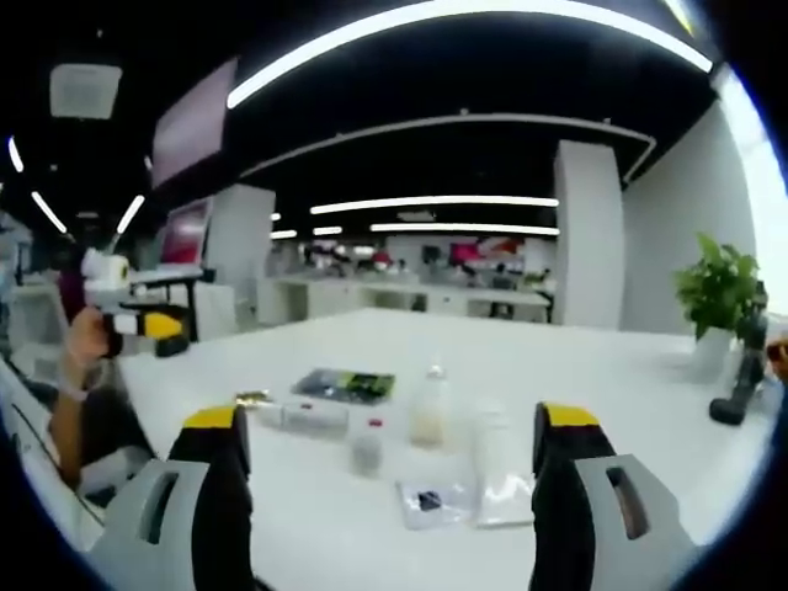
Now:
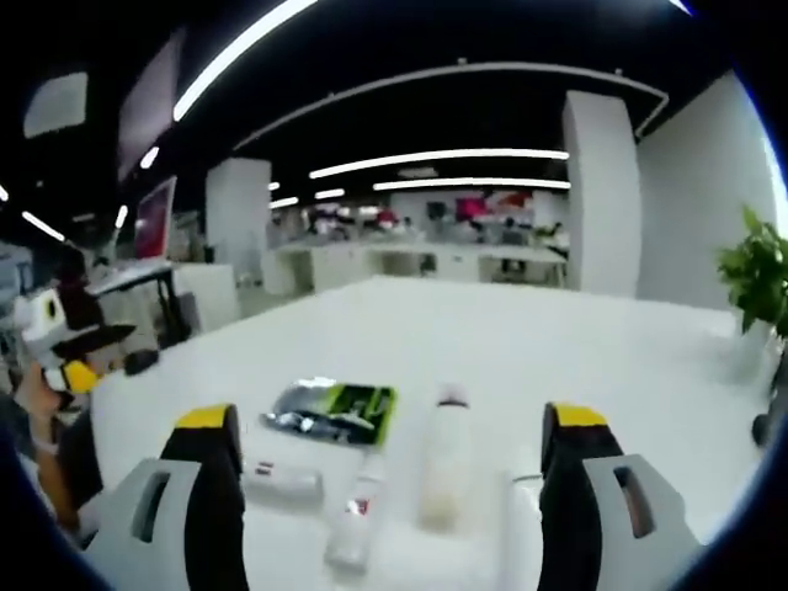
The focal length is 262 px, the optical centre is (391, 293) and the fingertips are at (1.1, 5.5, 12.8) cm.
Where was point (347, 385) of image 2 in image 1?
[358, 374]
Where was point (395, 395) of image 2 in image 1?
[396, 380]
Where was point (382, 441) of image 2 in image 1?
[386, 403]
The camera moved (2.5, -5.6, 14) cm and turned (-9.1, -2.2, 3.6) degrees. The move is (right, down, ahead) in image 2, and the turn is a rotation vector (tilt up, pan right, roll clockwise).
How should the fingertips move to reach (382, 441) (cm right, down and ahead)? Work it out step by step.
Same point in image 1: (386, 403)
Lens distortion: too large to triangulate
Depth by eye: about 24.8 cm
Right of the camera: about -1.0 cm
Down from the camera: about 15.7 cm
From the fingertips = (right, down, depth) - fingertips = (-1.0, 15.7, 24.8) - (1.1, 5.5, 12.8) = (-2.1, 10.2, 12.0) cm
Between the fingers? no
